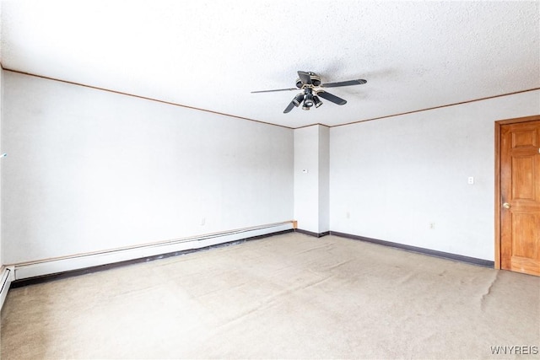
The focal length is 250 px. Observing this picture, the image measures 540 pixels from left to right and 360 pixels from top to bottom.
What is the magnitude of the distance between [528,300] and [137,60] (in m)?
4.82

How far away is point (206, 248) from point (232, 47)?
10.9 feet

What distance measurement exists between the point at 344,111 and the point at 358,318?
10.9 ft

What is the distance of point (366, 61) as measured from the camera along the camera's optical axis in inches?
101

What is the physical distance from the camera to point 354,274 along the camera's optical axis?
3318mm

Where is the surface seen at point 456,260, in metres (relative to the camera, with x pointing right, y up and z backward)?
(2.93, -1.28, -3.88)

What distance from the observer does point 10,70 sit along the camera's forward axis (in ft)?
9.23

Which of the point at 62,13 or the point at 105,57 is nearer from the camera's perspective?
the point at 62,13

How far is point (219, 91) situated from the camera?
11.3 ft

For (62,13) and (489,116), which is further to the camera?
(489,116)

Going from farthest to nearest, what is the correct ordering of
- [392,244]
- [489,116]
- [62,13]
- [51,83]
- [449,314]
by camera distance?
[392,244]
[489,116]
[51,83]
[449,314]
[62,13]

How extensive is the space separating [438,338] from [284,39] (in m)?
2.81

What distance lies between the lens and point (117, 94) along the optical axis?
3506mm

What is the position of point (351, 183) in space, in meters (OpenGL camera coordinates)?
(1.75, -0.07, -5.30)

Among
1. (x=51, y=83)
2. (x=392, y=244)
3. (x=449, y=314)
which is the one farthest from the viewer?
(x=392, y=244)

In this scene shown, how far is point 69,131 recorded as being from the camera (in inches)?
124

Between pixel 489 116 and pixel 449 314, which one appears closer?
pixel 449 314

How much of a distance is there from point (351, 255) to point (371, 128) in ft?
8.43

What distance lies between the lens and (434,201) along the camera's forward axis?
416cm

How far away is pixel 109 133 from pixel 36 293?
6.74 feet

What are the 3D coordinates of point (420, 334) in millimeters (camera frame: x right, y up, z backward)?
(1251, -1283, -2043)

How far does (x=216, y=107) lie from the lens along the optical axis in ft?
13.8

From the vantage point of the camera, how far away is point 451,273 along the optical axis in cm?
335
